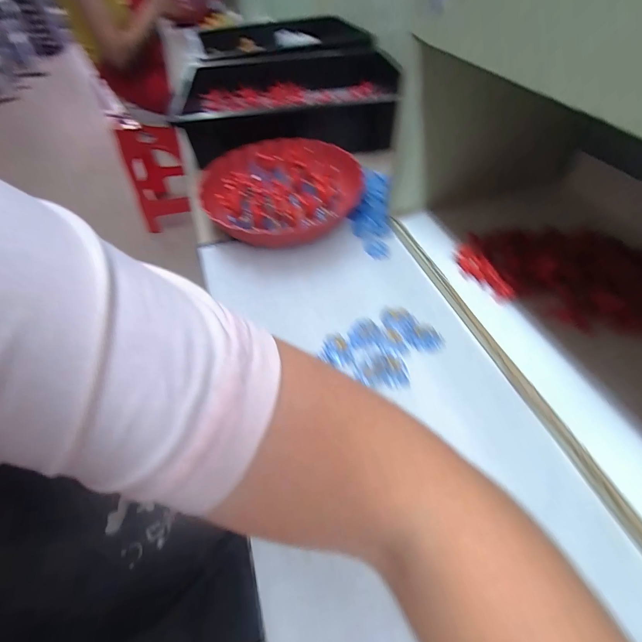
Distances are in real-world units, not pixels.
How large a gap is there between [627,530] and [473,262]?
0.269 meters

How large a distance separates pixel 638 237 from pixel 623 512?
0.336 meters

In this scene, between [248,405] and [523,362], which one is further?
[523,362]

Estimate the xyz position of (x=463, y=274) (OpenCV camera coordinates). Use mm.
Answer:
(174, -56, 367)

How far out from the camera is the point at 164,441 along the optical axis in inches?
3.59

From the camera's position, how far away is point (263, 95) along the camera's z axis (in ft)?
2.227

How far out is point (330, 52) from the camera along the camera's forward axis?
0.675m

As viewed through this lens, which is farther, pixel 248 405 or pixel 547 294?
pixel 547 294

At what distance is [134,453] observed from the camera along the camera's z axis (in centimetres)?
9.0

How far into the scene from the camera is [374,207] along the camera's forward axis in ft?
1.483

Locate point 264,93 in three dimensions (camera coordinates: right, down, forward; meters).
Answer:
(-0.127, -0.512, 0.675)

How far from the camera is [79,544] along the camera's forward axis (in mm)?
219

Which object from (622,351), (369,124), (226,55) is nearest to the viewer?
(622,351)

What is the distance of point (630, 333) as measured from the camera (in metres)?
0.310

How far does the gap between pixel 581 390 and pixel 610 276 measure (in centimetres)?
12.8

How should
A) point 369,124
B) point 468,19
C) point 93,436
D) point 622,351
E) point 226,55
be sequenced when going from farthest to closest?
point 226,55 > point 369,124 > point 622,351 > point 468,19 > point 93,436

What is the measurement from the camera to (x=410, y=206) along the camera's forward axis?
0.441 metres

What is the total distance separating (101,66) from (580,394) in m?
1.756

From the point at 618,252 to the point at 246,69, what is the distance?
791 mm

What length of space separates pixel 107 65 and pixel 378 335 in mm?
1528

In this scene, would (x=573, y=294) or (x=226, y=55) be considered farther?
(x=226, y=55)

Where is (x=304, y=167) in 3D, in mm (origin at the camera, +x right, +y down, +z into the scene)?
(-27, -258, 505)

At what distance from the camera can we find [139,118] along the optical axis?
1.302 meters
